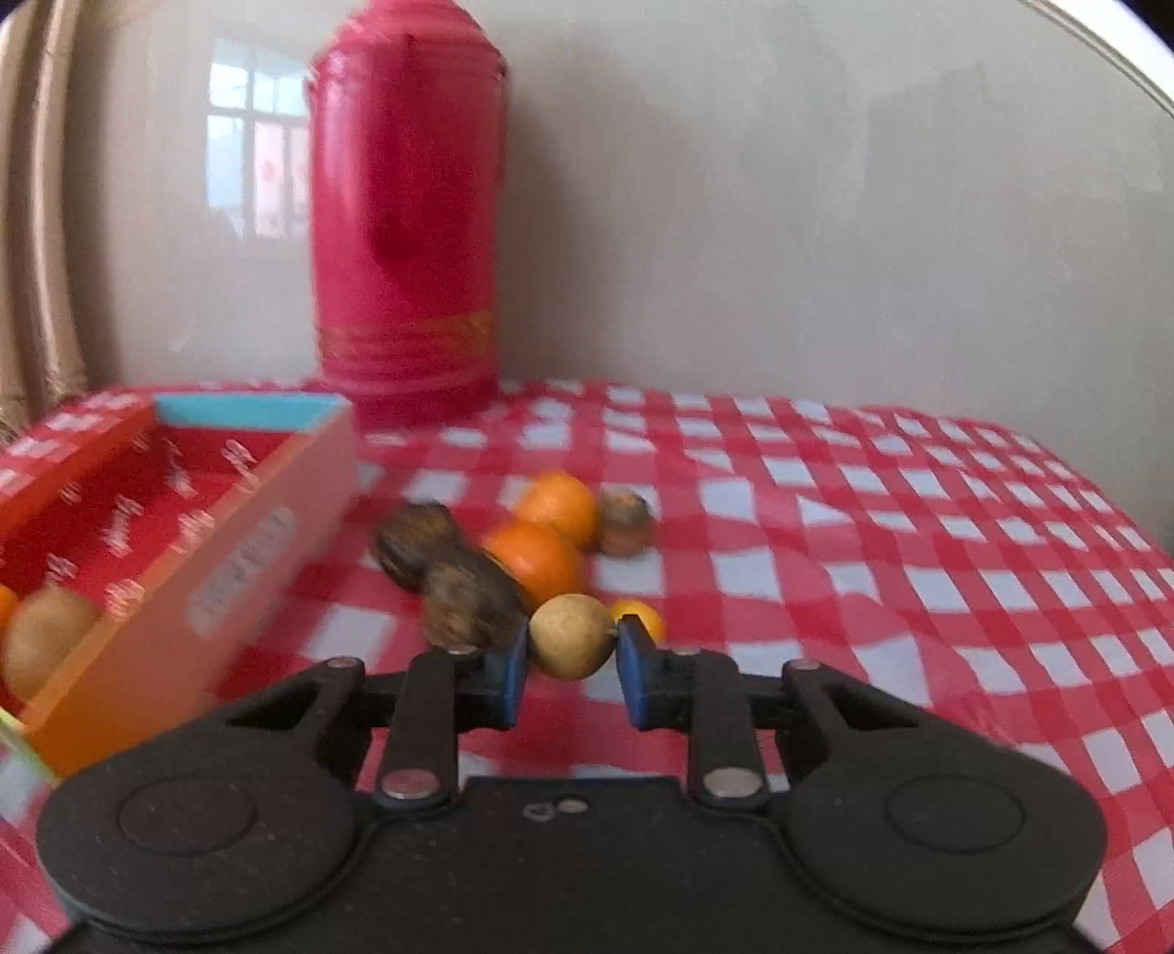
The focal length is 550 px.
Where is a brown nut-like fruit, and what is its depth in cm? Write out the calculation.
Pixel: (475, 604)
Edge pixels: (424, 599), (523, 597)
Apparent size = sqrt((523 - 424)^2 + (599 - 597)^2) = 99 px
Actual size ≈ 3.4 cm
Depth = focal length * actual size / apparent size = 550 * 3.4 / 99 = 18.9 cm
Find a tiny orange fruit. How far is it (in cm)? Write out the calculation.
Pixel: (560, 501)
Edge pixels: (526, 488), (598, 523)
Apparent size = sqrt((598 - 526)^2 + (523 - 488)^2) = 80 px
Actual size ≈ 3.5 cm
Depth = focal length * actual size / apparent size = 550 * 3.5 / 80 = 24.1 cm
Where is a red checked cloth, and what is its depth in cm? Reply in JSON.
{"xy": [931, 558], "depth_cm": 25.5}
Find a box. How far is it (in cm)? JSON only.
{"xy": [181, 511], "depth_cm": 26.4}
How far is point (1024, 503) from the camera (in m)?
0.313
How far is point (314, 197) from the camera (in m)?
0.307
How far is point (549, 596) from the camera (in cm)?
19.2
